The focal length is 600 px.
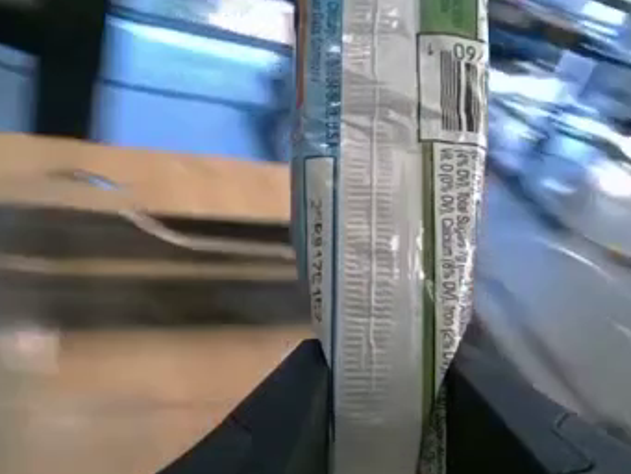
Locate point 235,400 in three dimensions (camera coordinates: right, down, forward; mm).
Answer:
(-36, 74, 269)

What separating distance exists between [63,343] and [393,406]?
0.708 feet

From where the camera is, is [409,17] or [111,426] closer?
[409,17]

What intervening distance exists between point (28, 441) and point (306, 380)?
179mm

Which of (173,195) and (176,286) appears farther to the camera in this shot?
(173,195)

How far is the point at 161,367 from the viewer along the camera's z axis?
0.271m

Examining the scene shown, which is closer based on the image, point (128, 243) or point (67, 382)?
point (67, 382)

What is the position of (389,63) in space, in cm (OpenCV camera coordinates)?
(1.1, -2.6, 9.2)

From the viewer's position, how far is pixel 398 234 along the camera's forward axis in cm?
8.9

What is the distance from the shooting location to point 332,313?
0.089 meters

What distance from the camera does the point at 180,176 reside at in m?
0.403

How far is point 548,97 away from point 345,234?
3195 millimetres

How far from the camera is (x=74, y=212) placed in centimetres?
34.0

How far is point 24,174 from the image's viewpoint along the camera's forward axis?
35.0 centimetres

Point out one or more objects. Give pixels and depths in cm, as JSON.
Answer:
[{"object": "upright green-and-white granola bar", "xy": [385, 239], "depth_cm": 8.9}]

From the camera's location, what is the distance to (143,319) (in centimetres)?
29.3

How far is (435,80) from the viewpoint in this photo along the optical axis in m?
0.092
